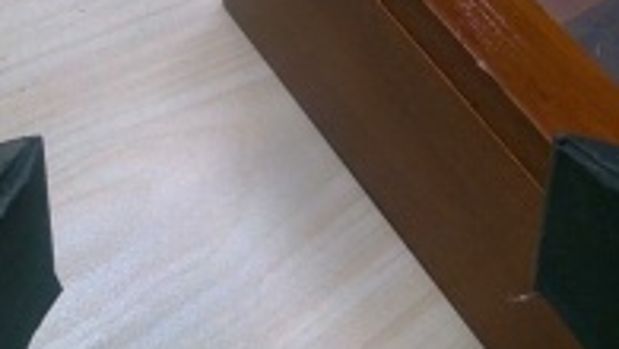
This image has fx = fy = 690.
How much distance separates the camera from pixel (385, 302)?
1. 0.17 m 2. 0.11 m
1
Pixel (255, 118): how much farther than pixel (503, 153)?
1. 0.02 m 2. 0.04 m
2
does pixel (239, 334) sit closer to the lens than pixel (366, 201) does
1. Yes 2. No
1
Estimate, in the real 3D scene, the distance from pixel (255, 118) to pixel (433, 214).
1. 0.03 m 2. 0.05 m
2
